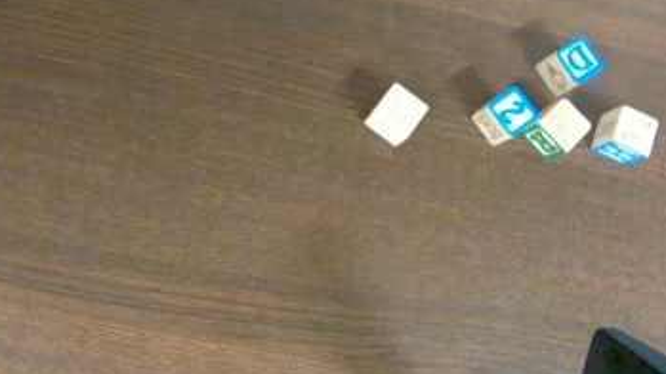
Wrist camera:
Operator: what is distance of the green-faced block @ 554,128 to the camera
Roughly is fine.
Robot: 468 millimeters
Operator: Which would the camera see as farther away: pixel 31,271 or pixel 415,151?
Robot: Pixel 415,151
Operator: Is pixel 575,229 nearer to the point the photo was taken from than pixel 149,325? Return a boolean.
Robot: False
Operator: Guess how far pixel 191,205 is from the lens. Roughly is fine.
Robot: 439 millimeters
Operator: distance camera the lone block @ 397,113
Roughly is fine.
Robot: 447 millimeters
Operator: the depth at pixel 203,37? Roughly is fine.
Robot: 461 millimeters
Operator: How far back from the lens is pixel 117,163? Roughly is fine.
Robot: 433 millimeters
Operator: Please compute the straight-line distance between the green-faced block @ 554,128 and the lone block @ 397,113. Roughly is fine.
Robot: 119 millimeters
